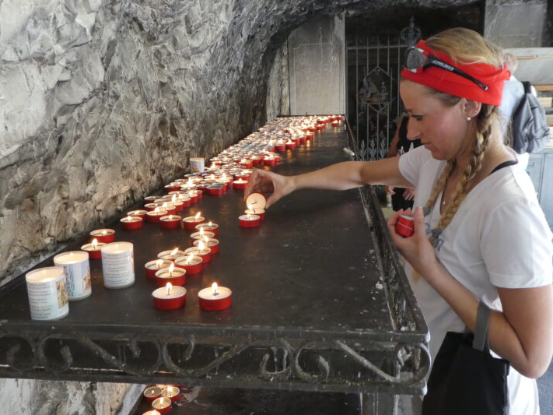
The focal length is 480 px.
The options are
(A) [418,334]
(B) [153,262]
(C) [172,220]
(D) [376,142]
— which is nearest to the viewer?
(A) [418,334]

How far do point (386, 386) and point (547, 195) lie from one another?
247 inches

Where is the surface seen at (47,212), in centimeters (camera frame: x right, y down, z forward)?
(-84, 2, 175)

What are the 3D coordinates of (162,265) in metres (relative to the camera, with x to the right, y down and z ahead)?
(-0.36, 0.18, 1.51)

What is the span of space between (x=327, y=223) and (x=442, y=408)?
891mm

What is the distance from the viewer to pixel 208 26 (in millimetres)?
3523

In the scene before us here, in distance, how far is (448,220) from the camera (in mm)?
1369

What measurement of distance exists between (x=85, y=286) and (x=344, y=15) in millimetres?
8660

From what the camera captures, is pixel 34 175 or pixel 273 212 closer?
pixel 34 175

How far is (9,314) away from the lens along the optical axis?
1287 mm

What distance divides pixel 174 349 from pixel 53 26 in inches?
38.1

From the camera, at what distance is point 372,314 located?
123 cm

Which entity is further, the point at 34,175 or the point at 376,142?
the point at 376,142

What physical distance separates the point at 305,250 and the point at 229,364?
0.66 metres

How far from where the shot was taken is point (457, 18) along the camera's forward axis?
907 cm

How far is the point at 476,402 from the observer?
124cm

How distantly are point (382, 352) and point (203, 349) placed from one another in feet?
1.39

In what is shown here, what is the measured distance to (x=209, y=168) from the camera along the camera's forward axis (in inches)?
133

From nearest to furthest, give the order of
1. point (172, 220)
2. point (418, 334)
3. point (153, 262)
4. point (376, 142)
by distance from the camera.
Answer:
point (418, 334) < point (153, 262) < point (172, 220) < point (376, 142)

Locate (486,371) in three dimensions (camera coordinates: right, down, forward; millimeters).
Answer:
(540, 420, 1235)

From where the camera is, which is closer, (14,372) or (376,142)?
(14,372)

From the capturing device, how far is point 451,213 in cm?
136

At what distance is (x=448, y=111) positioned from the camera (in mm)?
1363
